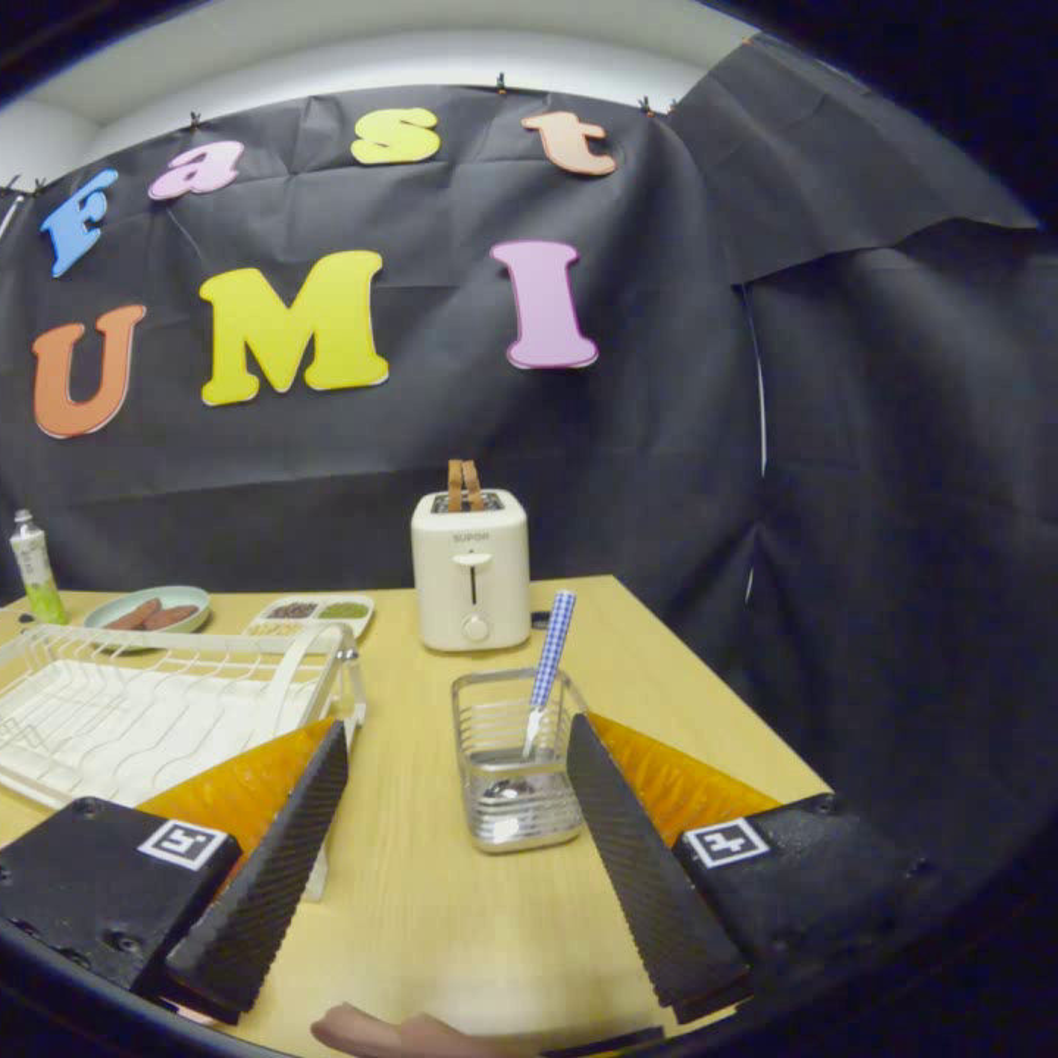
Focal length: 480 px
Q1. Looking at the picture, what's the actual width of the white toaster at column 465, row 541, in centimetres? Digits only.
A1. 12.3

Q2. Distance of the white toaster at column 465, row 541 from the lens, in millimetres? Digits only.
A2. 484

